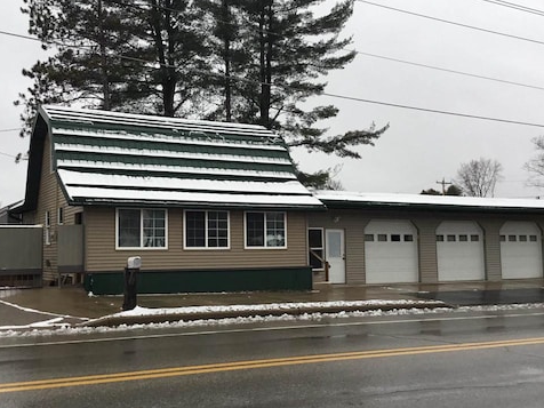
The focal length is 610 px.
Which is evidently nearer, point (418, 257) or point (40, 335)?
point (40, 335)

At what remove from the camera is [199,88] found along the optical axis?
31.3 metres

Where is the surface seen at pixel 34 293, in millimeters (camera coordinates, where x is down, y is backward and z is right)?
(2633, -17923, -7002)

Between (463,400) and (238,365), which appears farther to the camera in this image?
(238,365)

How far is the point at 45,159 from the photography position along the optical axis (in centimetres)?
2292

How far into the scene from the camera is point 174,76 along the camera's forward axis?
30.7m

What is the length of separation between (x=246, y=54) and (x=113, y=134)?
1227 centimetres

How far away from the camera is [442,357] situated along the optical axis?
8951 mm

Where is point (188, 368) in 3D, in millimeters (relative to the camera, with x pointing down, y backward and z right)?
(2189, -8070, -1117)

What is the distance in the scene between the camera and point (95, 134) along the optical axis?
20395 mm

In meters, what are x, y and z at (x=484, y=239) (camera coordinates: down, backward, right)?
(1.58, -27.12, 9.45)

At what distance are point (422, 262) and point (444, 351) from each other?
16249 mm

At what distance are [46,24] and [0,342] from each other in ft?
75.5

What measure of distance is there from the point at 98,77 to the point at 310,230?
45.8ft

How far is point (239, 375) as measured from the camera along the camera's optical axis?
763 centimetres

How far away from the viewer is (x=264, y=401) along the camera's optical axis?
6334 mm

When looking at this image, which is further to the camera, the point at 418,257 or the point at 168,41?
the point at 168,41

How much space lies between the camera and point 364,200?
23.4 m

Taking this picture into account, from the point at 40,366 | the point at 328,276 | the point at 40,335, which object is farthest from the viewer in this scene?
the point at 328,276

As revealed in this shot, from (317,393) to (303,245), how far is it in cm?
1468

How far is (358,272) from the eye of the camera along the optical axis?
2379cm

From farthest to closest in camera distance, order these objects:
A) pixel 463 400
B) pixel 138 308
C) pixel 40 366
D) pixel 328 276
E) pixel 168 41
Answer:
pixel 168 41
pixel 328 276
pixel 138 308
pixel 40 366
pixel 463 400

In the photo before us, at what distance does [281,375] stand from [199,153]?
48.6 feet
